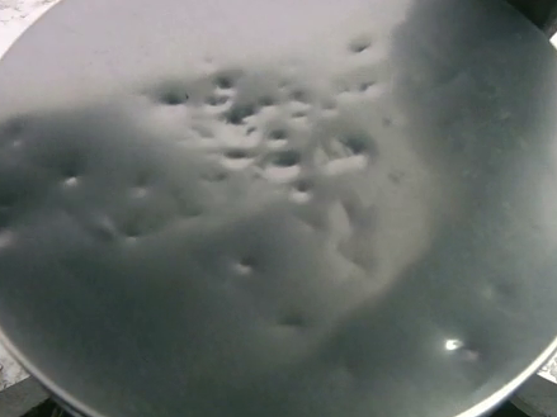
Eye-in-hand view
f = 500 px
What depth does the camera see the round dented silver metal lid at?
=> around 0.061 m
